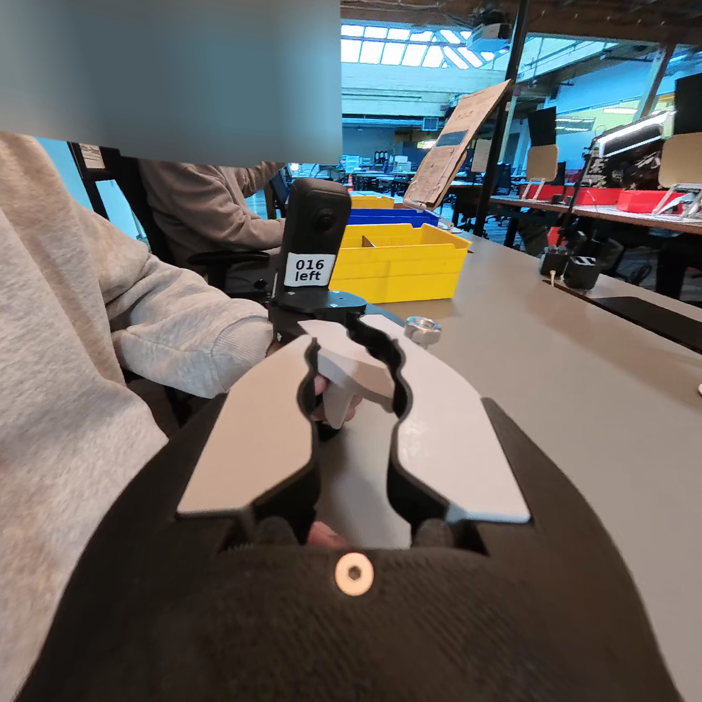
Question: Between the point at (336,409) and the point at (403,21), how much farther out is the latter? Measure in mm.
Answer: 4625

Question: Determine whether the point at (323,197) is positioned farther from the camera than the point at (467,537).
Answer: Yep.

Question: what is distance of the point at (59,460) to the camera
Measure in mm.
Answer: 195

Question: what is distance of the point at (126,341) to the camera
Measure in mm.
Answer: 316

Question: distance from the point at (126,341) to the point at (336,409)? Measure in mm.
Answer: 252

Question: How far does the point at (323,197) sit from the point at (59,460)? Measure in mm.
Answer: 237

Question: Tell me the distance from the viewpoint to the point at (442,327). Measure in mm.
Answer: 486

